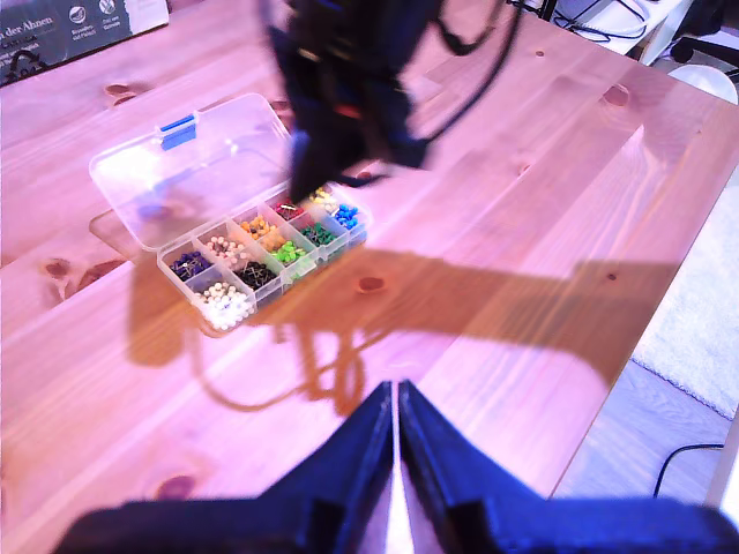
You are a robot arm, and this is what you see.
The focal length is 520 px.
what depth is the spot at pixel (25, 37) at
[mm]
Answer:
404
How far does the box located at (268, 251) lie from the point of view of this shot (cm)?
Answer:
32.8
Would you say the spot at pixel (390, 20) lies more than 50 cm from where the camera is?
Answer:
No.
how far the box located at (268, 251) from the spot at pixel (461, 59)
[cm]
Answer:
31.6
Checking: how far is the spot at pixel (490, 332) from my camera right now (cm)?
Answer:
31.9
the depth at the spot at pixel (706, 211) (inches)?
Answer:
16.4
